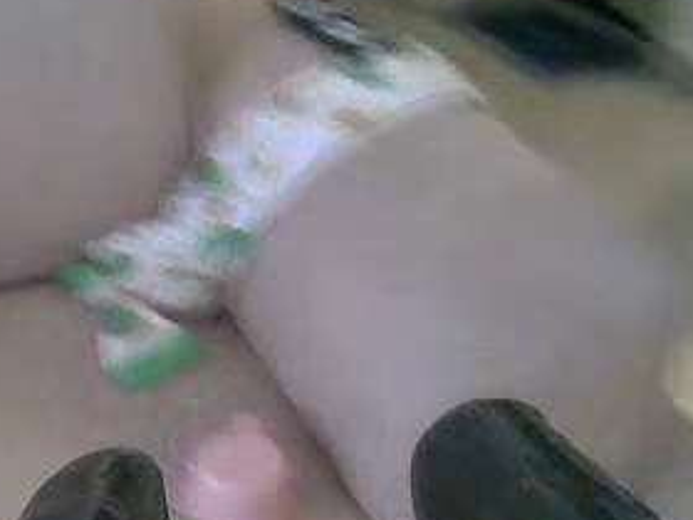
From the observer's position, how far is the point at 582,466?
87 millimetres

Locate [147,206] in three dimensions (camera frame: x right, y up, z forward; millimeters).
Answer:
(-187, 49, 930)

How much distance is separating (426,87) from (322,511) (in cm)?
37.5

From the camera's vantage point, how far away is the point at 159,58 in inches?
36.26

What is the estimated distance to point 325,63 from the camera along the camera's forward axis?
35.96 inches

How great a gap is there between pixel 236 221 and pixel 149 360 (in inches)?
5.47

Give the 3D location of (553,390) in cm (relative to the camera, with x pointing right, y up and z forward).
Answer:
(12.7, -8.3, 64.0)

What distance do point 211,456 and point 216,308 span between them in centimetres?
24.0

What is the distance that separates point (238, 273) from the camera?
85.1 cm

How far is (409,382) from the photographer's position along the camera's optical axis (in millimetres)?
651

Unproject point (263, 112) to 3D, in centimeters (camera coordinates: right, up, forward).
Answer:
(-7.4, 12.6, 88.6)

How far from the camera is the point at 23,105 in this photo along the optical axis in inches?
34.32

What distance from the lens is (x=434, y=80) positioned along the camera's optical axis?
88.9cm

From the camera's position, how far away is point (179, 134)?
0.937 metres

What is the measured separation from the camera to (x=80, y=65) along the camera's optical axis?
0.887 meters
